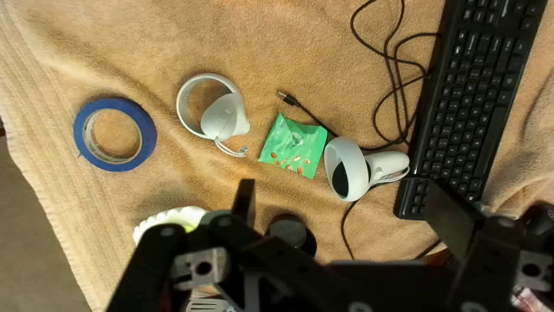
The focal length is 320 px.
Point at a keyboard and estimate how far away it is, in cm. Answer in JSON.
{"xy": [472, 99], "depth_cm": 46.8}
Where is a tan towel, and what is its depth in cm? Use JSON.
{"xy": [303, 56], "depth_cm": 45.3}
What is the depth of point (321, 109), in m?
0.478
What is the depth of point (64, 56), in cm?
43.7
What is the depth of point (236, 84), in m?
0.461
